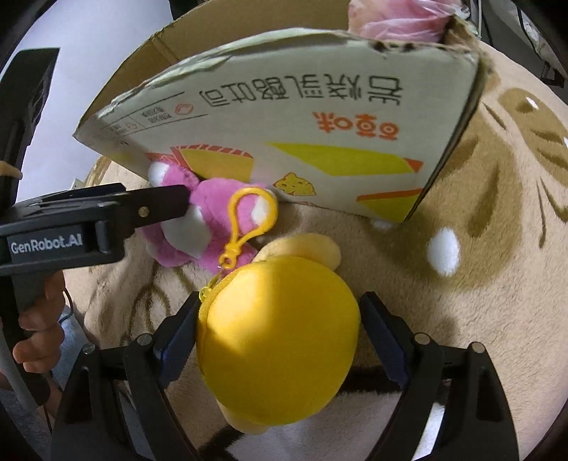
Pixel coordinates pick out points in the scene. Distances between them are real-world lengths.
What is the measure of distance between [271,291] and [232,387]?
0.155ft

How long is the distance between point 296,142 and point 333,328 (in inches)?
2.95

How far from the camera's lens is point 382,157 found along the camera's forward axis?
65 mm

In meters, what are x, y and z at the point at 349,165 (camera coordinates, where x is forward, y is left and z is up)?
(0.077, -0.025, 0.026)

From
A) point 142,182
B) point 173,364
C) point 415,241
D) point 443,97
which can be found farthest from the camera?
point 142,182

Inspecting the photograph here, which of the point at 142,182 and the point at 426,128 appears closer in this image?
the point at 426,128

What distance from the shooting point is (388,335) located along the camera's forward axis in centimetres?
7.5

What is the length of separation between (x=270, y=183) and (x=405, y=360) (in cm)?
10.5

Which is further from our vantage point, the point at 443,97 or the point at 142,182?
the point at 142,182

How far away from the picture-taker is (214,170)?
0.381 feet

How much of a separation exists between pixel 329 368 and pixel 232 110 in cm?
10.5

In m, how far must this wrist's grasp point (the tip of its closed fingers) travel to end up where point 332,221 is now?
0.05

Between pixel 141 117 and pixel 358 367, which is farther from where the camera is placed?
pixel 358 367

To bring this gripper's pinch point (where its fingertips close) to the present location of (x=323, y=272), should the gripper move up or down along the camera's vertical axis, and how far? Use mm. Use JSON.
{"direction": "up", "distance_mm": 20}

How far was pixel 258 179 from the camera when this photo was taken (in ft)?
0.38

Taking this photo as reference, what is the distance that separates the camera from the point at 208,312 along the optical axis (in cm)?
9.1

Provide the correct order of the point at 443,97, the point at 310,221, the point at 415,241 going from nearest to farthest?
the point at 443,97 < the point at 415,241 < the point at 310,221

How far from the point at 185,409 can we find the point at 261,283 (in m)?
0.14

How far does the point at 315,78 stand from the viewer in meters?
0.04

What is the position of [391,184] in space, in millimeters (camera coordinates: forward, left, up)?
(80, -44, 21)

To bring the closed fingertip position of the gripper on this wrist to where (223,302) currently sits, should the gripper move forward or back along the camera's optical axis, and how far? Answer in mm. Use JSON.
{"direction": "back", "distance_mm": 40}

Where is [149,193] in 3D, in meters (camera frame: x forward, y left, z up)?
(0.092, 0.066, 0.021)

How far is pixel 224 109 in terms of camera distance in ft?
0.20

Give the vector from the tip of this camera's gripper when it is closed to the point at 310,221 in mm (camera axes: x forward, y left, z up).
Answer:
(6, -16, 45)

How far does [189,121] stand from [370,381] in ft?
0.50

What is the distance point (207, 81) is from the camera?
47 mm

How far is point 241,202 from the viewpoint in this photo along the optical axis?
0.10 meters
